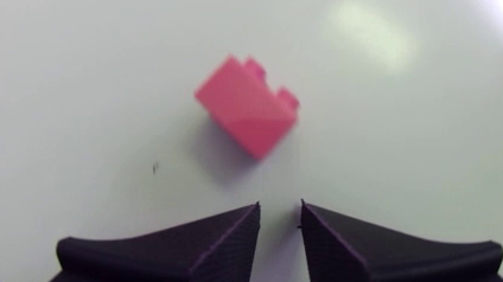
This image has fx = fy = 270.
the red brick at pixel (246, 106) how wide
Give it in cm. Around 2.1 cm, I'd say.
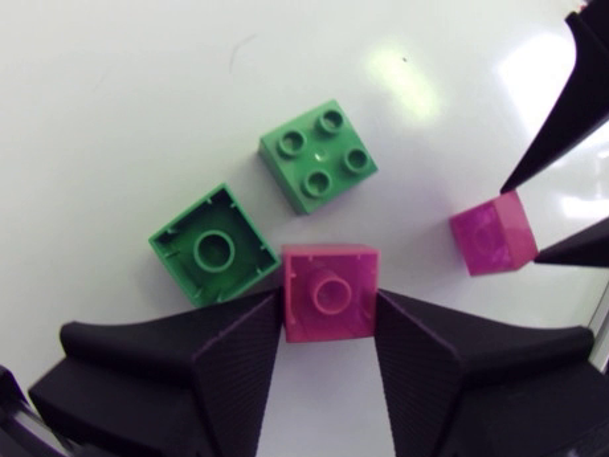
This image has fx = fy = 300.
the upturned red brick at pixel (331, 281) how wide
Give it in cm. Around 3.0 cm, I'd say.
